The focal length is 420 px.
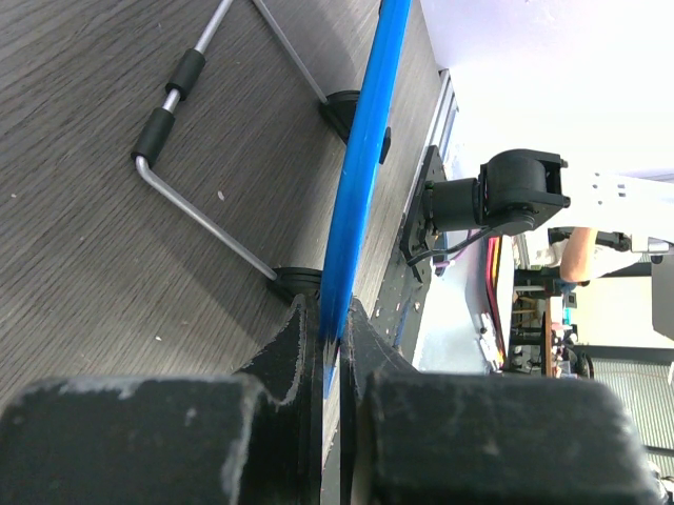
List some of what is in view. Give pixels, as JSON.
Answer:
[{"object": "wire stand", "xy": [214, 227]}]

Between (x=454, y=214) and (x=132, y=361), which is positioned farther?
(x=454, y=214)

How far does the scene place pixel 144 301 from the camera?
7.17 inches

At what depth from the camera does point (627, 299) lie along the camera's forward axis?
3.572 metres

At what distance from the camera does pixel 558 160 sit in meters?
0.433

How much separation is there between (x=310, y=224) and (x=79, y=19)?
0.176 m

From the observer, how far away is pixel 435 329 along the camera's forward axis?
1.749 ft

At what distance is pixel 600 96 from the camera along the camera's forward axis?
677mm

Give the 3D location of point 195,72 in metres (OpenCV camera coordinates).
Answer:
(-0.073, -0.094, 0.211)

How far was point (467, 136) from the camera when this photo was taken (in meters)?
0.797

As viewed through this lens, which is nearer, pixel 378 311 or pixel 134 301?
pixel 134 301

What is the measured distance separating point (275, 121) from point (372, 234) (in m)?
0.156

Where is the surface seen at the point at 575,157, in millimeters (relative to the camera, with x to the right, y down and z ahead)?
(464, -191, 800)

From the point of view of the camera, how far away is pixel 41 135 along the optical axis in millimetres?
150

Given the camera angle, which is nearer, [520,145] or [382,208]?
[382,208]

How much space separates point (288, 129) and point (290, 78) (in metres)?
0.039

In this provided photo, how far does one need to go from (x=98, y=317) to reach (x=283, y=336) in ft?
0.335

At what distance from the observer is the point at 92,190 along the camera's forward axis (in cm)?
16.5
